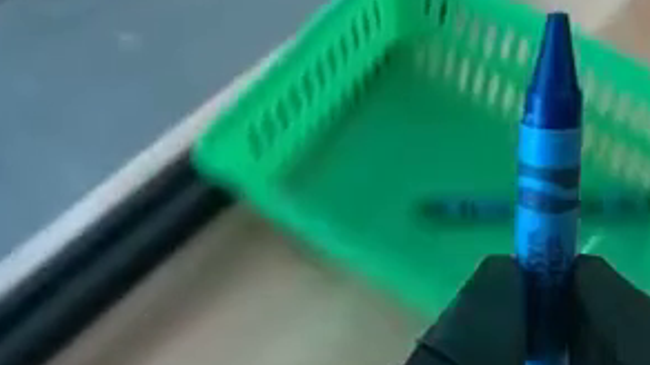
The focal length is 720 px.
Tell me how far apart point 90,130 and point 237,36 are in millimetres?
296

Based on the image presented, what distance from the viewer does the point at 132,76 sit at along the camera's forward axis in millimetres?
1345

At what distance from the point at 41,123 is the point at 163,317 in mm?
1135

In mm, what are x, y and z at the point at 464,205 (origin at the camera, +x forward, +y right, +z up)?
(266, 52, -9)

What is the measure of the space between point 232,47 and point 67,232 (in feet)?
3.699

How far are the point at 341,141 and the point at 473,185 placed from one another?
5.3 cm

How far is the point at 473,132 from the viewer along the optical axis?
0.281 meters

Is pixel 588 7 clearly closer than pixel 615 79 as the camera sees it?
No

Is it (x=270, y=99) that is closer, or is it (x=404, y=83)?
(x=270, y=99)

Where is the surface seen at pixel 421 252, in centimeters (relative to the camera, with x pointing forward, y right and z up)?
(26.1, 3.5, -2.5)

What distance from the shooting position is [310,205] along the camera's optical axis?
0.271 meters

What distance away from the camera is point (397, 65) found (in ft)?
0.955

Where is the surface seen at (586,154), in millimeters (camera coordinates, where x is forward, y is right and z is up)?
(261, 99, 10)

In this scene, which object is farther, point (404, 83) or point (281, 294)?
point (404, 83)

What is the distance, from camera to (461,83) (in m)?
0.279

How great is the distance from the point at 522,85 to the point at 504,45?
1.8cm

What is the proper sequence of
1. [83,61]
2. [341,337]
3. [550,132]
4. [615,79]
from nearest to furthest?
[550,132] < [615,79] < [341,337] < [83,61]

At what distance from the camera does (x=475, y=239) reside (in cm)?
26.2

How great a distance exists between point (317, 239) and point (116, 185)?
0.092m

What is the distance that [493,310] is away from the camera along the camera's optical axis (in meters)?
0.083

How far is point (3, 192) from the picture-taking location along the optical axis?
4.124 feet

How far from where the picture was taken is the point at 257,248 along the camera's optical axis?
271 mm

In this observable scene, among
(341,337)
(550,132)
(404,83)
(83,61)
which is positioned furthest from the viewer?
(83,61)
